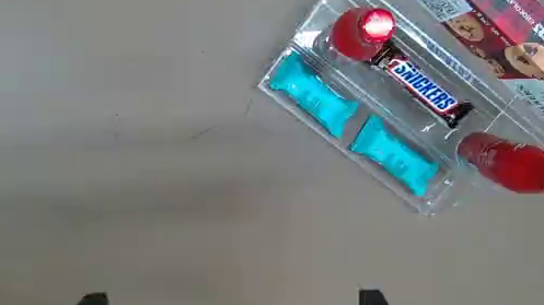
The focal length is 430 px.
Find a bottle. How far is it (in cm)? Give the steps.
Pixel: (521, 167)
Edges: (519, 193), (532, 145)
Span in pixels = √((532 − 519)² + (193 − 145)²) = 50 px
True span ≈ 4.9 cm
Distance from the camera = focal length × true span / span in pixels = 430 × 4.9 / 50 = 42.1 cm
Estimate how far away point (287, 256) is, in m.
0.647
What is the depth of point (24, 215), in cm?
64.0
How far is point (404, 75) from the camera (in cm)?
50.9
